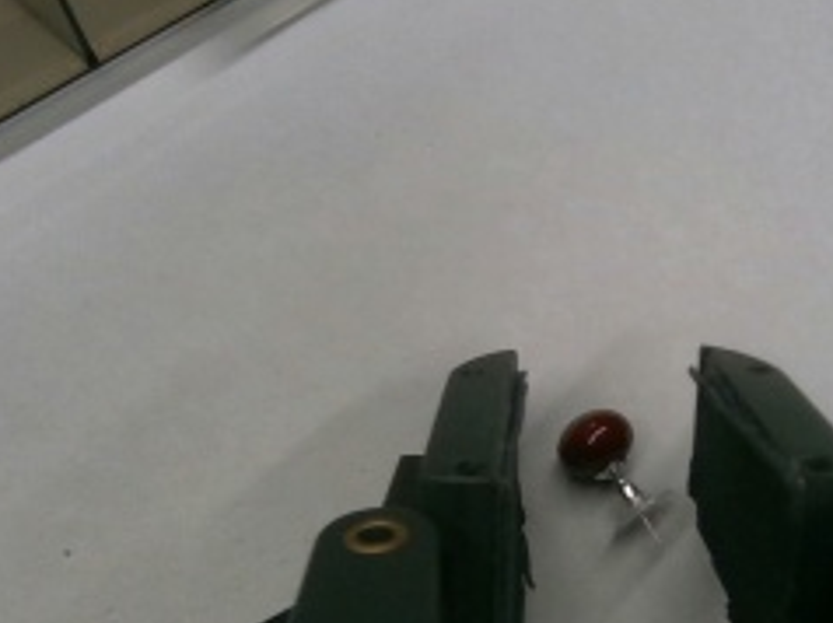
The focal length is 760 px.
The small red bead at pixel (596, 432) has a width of 1.1 cm.
